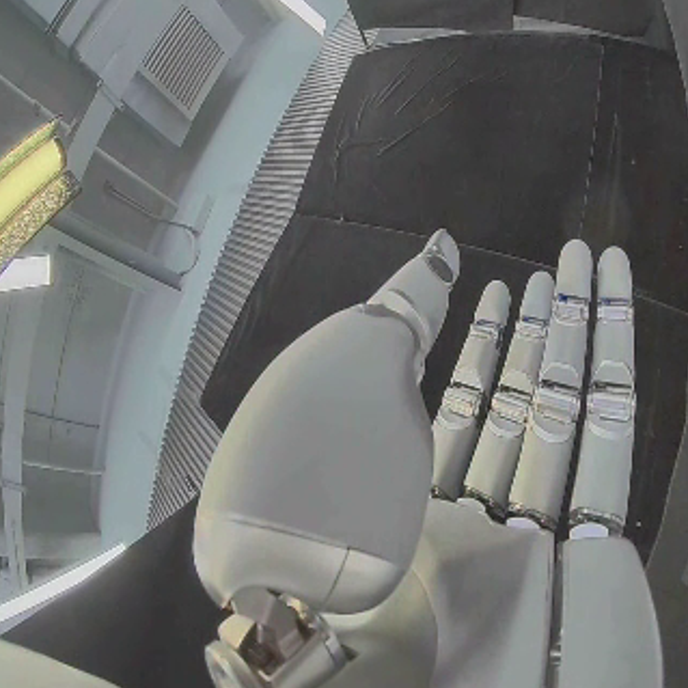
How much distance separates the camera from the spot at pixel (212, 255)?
about 156.4 centimetres
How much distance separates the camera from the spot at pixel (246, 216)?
about 146.6 centimetres
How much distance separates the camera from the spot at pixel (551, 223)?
about 58.9 centimetres
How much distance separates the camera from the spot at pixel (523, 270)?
about 61.8 centimetres
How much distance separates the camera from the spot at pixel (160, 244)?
about 192.3 centimetres
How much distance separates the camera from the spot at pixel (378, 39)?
about 112.8 centimetres
